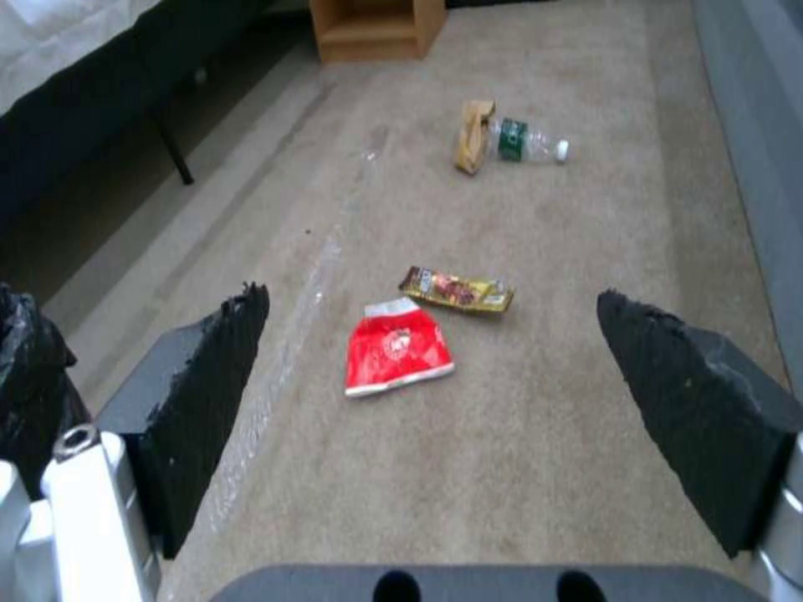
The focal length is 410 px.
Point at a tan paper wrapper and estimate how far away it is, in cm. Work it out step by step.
Position in the image: (473, 135)
Endpoints: (468, 173), (480, 100)
Span in the image = sqrt((480 - 468)^2 + (173 - 100)^2) = 74 px
Physical span: about 17.0 cm
Distance = focal length * physical span / span in the image = 410 * 17.0 / 74 = 94.2 cm
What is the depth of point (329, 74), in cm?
144.3
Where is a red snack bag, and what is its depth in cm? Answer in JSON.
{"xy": [396, 347], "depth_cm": 63.1}
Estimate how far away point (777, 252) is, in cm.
57.8
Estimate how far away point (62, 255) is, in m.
1.029
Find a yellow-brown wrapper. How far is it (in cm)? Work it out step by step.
Position in the image: (456, 289)
Endpoints: (401, 281), (510, 302)
Span in the image = sqrt((510 - 401)^2 + (302 - 281)^2) = 111 px
Physical span: about 19.8 cm
Distance = focal length * physical span / span in the image = 410 * 19.8 / 111 = 73.1 cm
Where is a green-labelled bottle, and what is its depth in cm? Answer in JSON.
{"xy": [527, 142], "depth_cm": 90.3}
